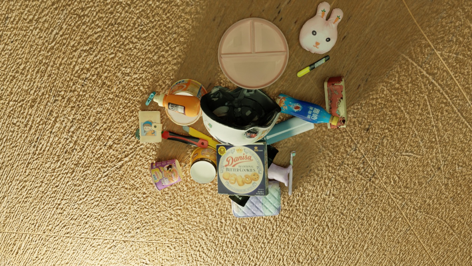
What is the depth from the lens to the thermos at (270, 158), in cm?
124.8
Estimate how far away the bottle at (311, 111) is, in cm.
114.4
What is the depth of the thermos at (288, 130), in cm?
120.1
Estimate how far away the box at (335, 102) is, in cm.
115.0
